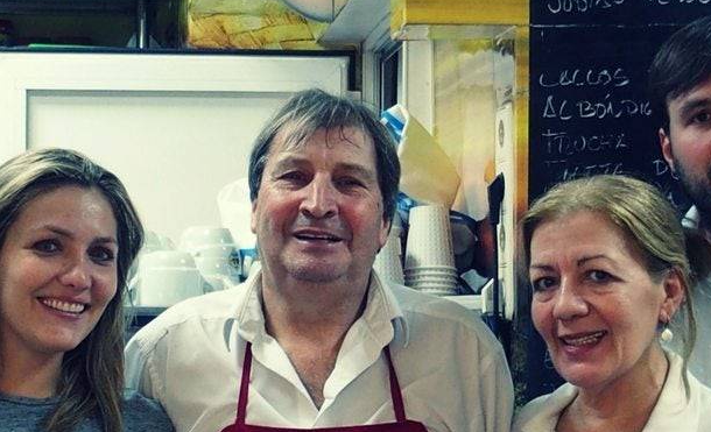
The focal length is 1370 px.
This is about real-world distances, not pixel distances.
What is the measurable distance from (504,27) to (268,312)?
2.05ft

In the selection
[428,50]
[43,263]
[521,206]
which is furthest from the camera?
[428,50]

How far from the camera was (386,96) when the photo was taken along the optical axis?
3.58 metres

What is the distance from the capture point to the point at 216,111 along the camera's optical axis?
3931 millimetres

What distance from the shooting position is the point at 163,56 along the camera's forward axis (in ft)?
12.5

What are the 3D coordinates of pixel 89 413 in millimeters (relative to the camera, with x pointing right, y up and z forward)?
(-388, -288, 1998)

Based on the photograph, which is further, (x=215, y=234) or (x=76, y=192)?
(x=215, y=234)

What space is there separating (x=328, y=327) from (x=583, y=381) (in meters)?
0.46

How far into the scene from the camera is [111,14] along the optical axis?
4.74 m

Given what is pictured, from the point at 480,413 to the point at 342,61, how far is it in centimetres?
179

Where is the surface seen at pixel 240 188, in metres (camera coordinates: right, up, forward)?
(-0.28, 0.07, 3.39)

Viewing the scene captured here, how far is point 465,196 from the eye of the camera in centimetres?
268

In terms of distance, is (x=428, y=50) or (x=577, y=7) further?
(x=428, y=50)

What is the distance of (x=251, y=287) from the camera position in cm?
228

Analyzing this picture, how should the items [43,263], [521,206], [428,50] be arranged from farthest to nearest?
[428,50], [521,206], [43,263]

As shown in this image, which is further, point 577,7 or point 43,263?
point 577,7

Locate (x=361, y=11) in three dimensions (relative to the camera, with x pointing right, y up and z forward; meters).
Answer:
(0.02, 0.48, 3.26)

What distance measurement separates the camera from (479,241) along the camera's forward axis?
2637 millimetres

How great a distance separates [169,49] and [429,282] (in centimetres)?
146

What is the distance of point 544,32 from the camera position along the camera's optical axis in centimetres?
233

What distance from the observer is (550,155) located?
233cm

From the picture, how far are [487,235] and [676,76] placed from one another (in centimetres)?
53

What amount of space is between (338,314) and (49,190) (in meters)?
0.53
